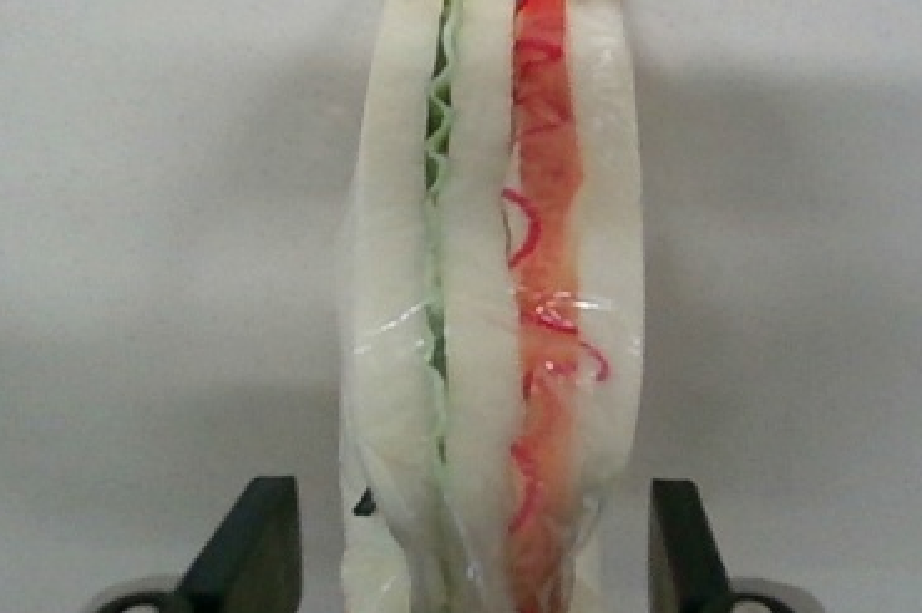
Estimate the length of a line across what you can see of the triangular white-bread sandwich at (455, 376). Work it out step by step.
Physical size ≈ 4.4 cm
Edge pixels: (345, 376), (639, 376)
Size in pixels = 639 − 345 = 294 px
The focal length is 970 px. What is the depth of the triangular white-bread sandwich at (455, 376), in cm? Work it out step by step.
Depth = focal length × physical size ÷ size in pixels = 970 × 4.4 ÷ 294 = 14.5 cm
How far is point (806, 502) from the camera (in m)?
0.245
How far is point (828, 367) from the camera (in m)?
0.235
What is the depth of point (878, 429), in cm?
24.1
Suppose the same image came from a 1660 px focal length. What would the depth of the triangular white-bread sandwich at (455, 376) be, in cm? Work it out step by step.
Depth = focal length × physical size ÷ size in pixels = 1660 × 4.4 ÷ 294 = 24.8 cm
